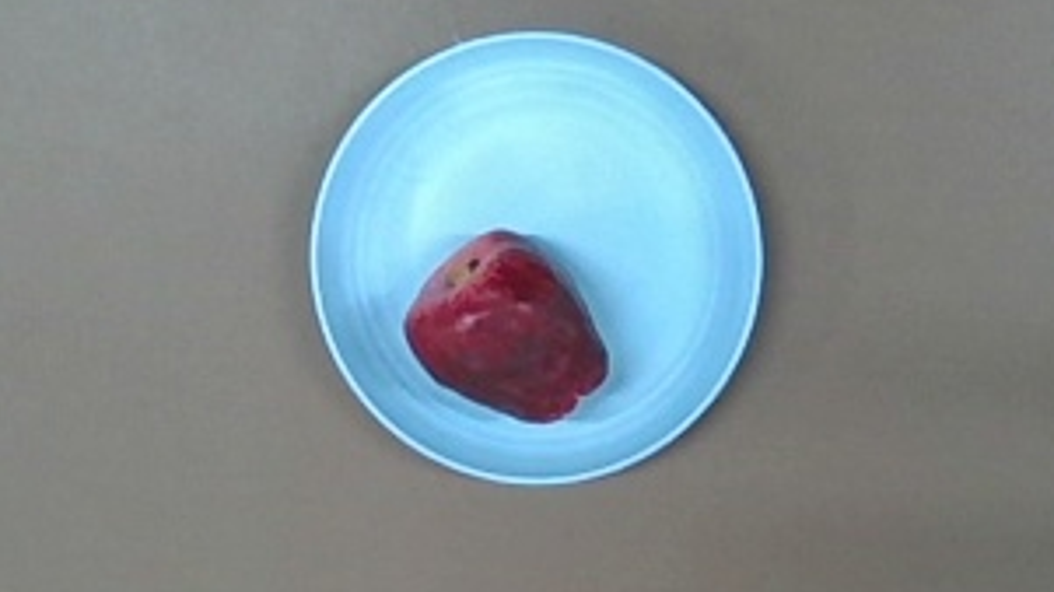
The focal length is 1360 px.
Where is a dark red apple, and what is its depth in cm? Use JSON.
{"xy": [502, 331], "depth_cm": 55.8}
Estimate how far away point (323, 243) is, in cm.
60.4
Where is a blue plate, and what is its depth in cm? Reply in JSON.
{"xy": [558, 138], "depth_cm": 60.6}
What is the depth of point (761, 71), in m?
0.60
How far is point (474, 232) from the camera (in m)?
0.62
